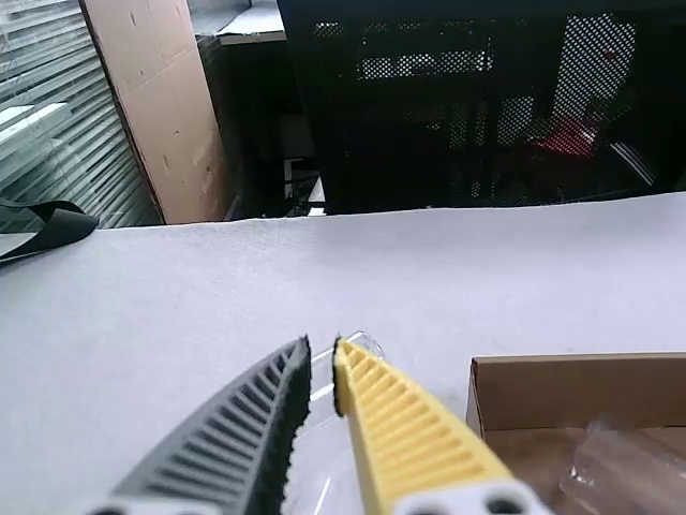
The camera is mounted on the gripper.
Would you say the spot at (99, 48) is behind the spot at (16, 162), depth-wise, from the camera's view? yes
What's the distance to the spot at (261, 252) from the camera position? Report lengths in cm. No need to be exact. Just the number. 42
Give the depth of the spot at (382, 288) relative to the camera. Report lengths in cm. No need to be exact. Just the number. 37
